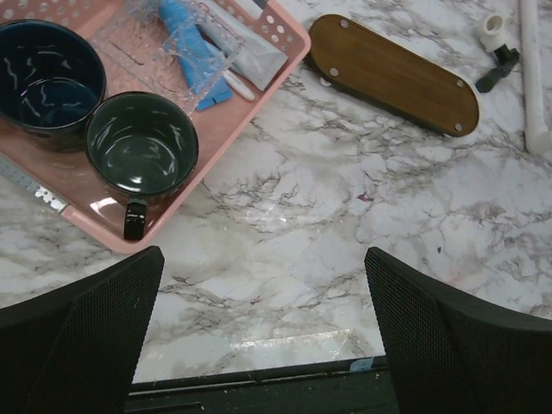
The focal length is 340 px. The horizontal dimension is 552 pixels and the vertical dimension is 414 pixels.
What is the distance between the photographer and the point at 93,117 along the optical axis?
0.268m

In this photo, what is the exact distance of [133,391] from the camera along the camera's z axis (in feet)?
1.085

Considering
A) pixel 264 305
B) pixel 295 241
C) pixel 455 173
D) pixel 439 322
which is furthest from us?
pixel 455 173

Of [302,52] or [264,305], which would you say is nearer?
[302,52]

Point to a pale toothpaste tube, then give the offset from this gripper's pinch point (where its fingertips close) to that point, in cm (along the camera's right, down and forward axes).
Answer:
(257, 56), offset (-1.8, -19.9, 24.3)

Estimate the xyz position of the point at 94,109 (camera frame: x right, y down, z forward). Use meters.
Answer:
(-0.148, -0.081, 0.269)

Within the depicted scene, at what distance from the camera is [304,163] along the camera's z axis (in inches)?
17.19

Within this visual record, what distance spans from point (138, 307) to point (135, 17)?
0.362 metres

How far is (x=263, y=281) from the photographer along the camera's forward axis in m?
0.395

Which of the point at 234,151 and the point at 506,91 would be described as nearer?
the point at 234,151

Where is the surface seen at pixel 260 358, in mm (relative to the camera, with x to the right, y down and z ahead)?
(-21, 167, 381)

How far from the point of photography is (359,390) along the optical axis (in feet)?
1.384

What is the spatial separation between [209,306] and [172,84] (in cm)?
25.5

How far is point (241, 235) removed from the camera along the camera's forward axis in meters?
0.393

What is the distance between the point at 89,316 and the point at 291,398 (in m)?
0.358

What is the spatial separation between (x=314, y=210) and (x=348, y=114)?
0.497 feet

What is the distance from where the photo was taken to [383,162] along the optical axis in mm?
485

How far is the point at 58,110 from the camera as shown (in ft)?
1.097
